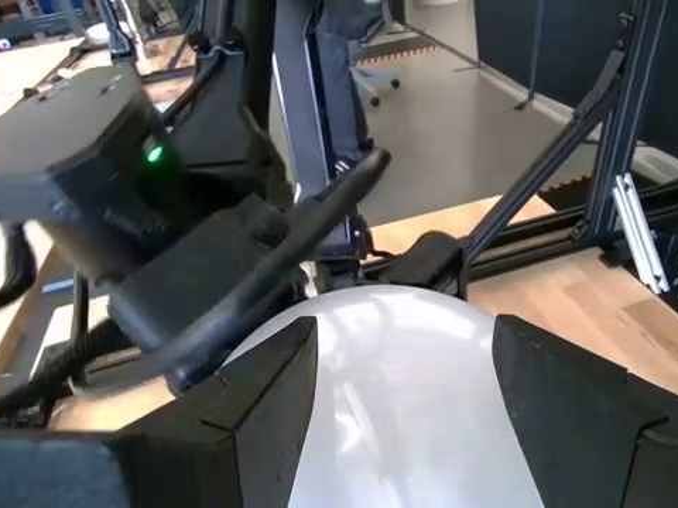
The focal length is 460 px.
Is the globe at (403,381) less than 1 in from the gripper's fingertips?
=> Yes.
